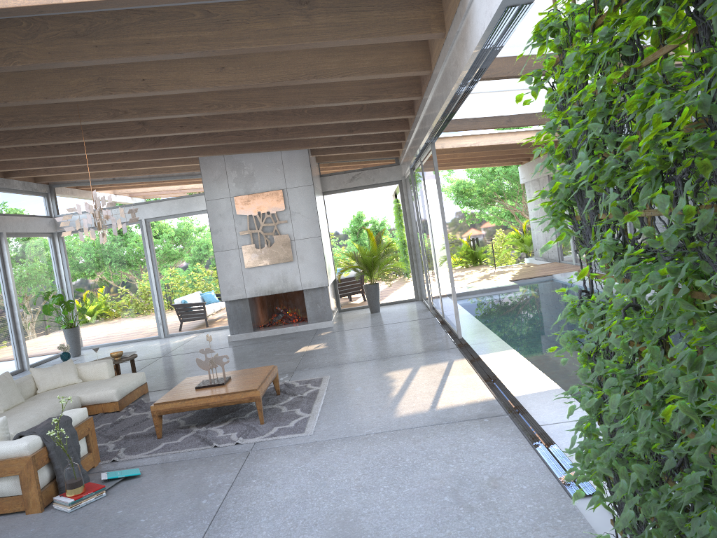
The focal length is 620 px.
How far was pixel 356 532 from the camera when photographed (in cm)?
347

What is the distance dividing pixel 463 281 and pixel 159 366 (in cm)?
849

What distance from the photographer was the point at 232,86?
622cm

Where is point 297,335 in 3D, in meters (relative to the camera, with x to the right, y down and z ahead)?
(-1.11, 1.20, 11.29)

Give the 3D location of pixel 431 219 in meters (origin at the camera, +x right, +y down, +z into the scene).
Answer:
(1.18, -0.79, 9.99)

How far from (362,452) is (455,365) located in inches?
104

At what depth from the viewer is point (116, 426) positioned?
658 centimetres

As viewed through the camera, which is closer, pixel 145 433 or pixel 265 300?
pixel 145 433

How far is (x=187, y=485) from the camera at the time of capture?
4.58 metres

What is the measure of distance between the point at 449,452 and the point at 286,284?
7.54 meters

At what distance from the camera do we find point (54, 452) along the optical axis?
4.66 metres

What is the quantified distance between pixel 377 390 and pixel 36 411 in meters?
3.57

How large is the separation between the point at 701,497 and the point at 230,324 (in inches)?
422

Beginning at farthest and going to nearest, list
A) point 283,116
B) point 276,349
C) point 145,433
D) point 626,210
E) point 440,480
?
point 276,349, point 283,116, point 145,433, point 440,480, point 626,210

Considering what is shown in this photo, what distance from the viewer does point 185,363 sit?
1005 cm

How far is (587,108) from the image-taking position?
216 centimetres

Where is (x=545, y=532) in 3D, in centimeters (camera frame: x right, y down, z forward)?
(96, 134, 317)

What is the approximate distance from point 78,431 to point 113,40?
3.21 m

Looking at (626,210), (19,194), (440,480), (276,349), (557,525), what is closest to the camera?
(626,210)

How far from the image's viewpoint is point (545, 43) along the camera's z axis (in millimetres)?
2390

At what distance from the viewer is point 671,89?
161 centimetres

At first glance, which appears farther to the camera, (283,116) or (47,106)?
(283,116)

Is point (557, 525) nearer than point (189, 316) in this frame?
Yes
